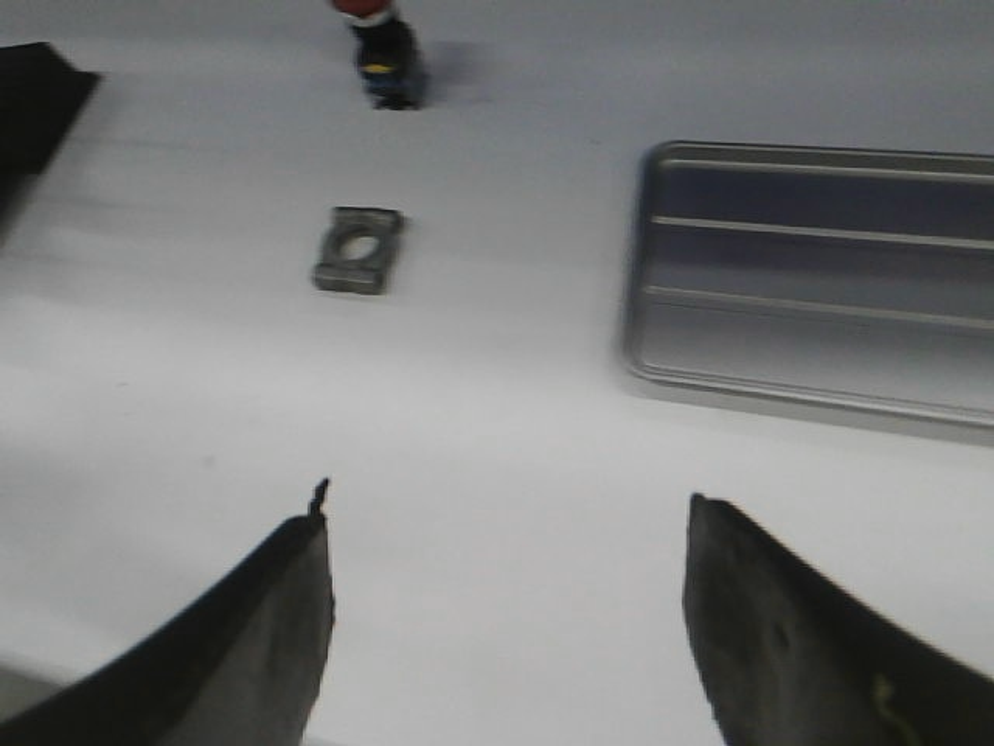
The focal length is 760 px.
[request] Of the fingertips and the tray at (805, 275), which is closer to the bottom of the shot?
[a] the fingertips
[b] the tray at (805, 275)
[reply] a
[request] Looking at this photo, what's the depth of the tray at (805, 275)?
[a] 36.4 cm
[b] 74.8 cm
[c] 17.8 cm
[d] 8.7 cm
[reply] a
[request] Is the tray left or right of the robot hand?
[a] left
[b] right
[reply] b
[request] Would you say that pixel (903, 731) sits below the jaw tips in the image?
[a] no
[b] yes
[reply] b
